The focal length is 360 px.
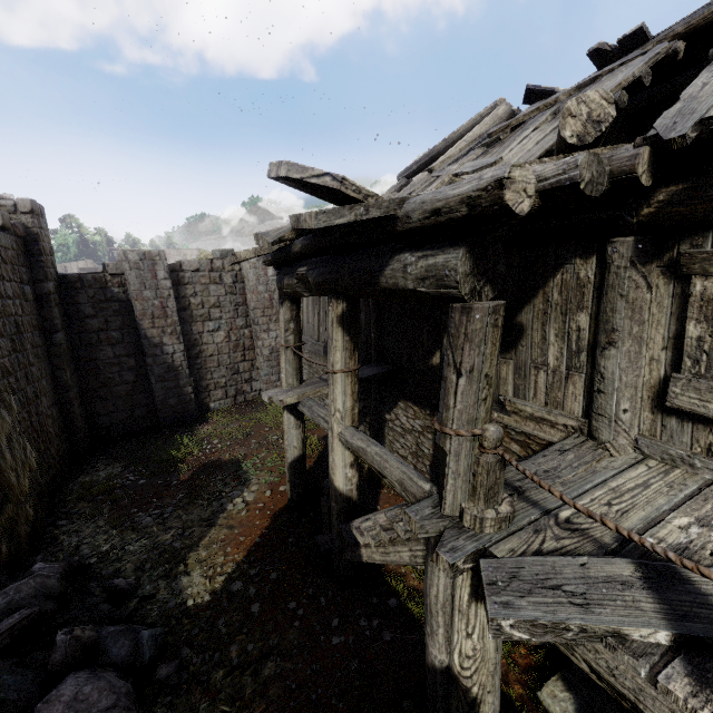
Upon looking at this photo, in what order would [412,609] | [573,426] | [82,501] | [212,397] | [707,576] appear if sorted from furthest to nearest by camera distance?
[212,397] > [82,501] > [412,609] > [573,426] > [707,576]

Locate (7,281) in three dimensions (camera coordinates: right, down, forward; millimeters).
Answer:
(-8151, -1755, 8320)

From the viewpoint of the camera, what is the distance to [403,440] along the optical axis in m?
7.58

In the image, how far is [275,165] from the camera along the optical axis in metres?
2.99

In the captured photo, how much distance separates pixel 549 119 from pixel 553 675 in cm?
748

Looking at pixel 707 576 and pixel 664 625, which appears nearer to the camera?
pixel 707 576

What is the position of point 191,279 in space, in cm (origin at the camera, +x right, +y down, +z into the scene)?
(-630, -295, 1359)

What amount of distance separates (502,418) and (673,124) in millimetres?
3632

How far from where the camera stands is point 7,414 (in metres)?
7.20

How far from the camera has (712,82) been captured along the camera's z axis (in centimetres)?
320

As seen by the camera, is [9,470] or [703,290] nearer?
[703,290]

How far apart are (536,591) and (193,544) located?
6.55 meters

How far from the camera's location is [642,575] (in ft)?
7.32

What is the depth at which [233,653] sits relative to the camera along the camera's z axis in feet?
15.2

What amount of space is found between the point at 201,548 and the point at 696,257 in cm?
819

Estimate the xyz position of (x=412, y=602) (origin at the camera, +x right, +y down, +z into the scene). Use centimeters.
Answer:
(80, 349, 507)

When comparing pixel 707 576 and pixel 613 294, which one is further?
pixel 613 294

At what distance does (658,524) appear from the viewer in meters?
2.77

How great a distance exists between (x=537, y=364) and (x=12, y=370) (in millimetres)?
10516

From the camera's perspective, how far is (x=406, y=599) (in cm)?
509

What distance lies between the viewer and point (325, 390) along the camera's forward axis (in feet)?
21.5

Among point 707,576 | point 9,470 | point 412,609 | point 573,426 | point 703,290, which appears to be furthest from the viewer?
point 9,470

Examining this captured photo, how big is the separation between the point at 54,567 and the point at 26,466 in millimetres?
2896
